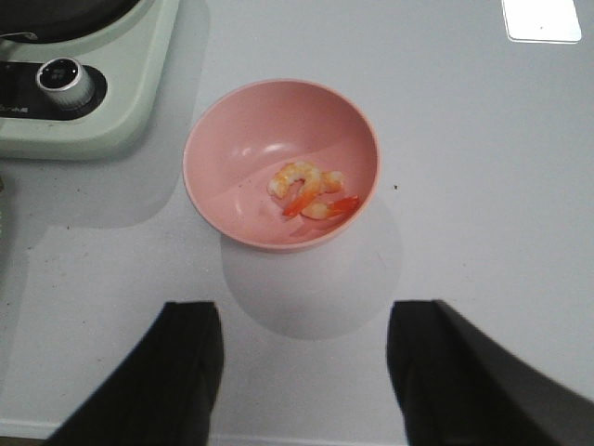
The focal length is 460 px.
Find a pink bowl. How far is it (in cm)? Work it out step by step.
Position in the image: (269, 124)
Endpoints: (217, 228), (346, 99)
Apparent span = √((346 − 217)² + (228 − 99)²) = 182 px
Physical span ≈ 13.1 cm
Distance = focal length × physical span / apparent span = 460 × 13.1 / 182 = 33.1 cm
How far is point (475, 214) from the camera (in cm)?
35.5
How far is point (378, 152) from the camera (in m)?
0.31
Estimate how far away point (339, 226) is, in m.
0.30
